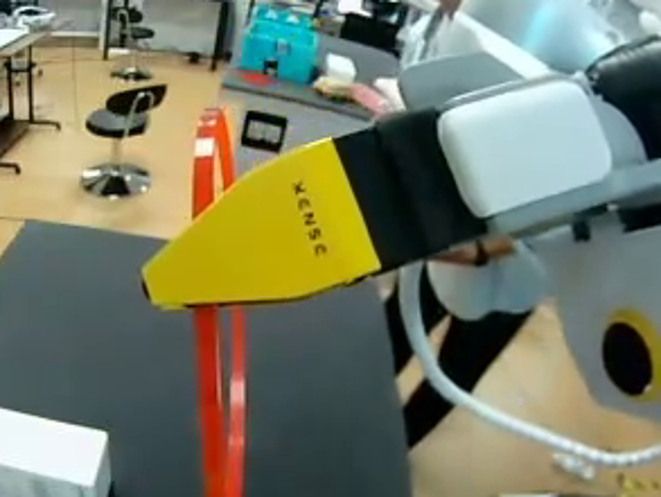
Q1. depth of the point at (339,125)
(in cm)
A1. About 175.5cm

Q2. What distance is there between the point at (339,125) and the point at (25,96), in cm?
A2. About 258.7cm

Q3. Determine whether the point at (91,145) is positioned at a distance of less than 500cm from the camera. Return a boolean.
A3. True

